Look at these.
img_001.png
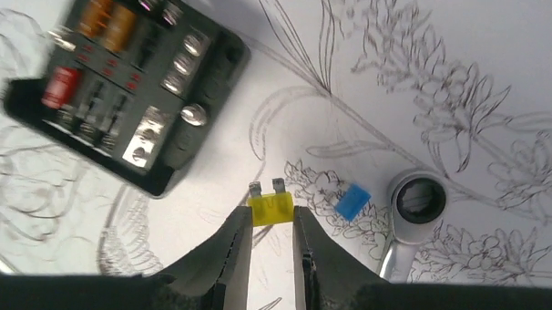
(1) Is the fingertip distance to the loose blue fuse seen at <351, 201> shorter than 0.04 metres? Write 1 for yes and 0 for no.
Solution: 0
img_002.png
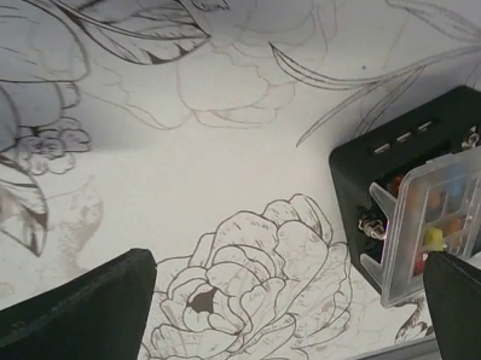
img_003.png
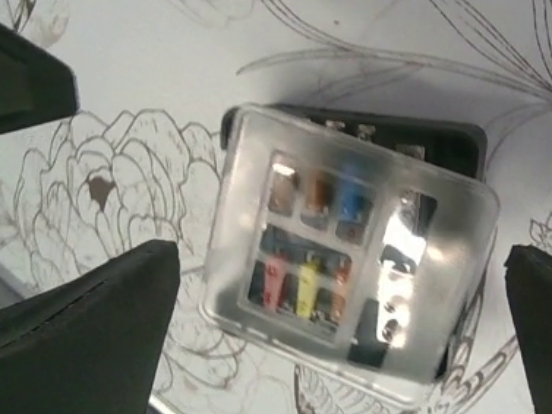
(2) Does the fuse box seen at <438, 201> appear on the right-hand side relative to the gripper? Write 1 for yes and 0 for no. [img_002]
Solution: 1
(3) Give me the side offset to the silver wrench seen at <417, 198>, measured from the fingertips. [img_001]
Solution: 0.08 metres to the right
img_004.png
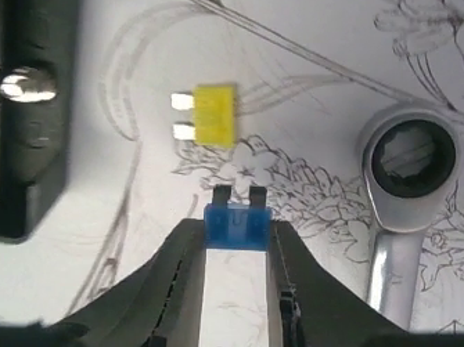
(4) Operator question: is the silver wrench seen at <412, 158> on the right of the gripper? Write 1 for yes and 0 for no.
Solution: 1
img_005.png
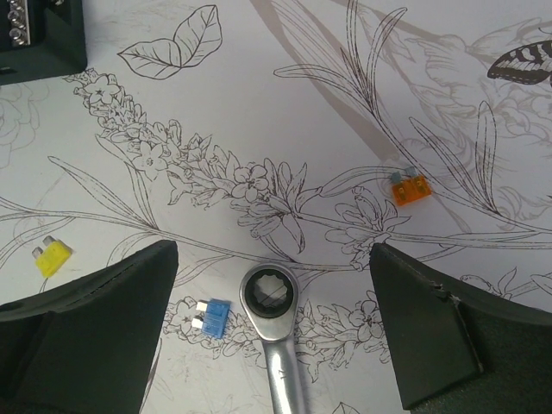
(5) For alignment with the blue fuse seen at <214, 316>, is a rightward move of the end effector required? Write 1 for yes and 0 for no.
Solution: 0
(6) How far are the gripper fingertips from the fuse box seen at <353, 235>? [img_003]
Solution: 0.04 metres
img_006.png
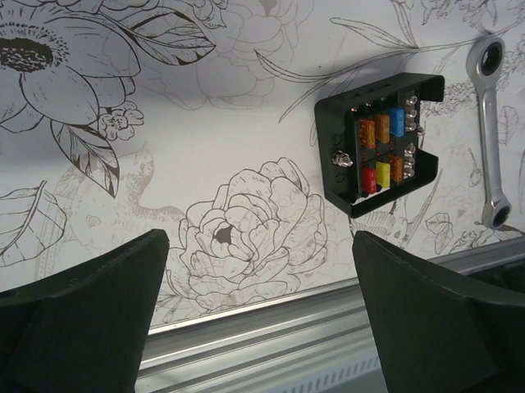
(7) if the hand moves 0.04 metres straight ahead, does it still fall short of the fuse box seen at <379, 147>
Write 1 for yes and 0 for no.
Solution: 1
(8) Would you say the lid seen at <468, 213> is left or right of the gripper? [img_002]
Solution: right
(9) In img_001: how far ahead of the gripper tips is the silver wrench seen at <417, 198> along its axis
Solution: 0.03 metres
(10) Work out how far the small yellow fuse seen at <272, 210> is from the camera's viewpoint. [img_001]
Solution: 0.15 metres
